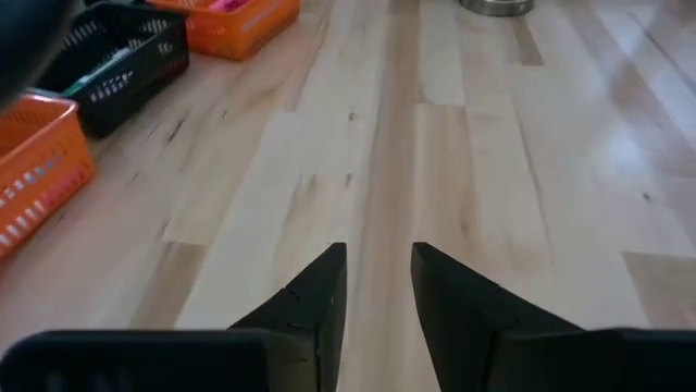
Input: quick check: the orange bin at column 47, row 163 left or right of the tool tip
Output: left
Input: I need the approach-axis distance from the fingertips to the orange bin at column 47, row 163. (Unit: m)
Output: 0.130 m
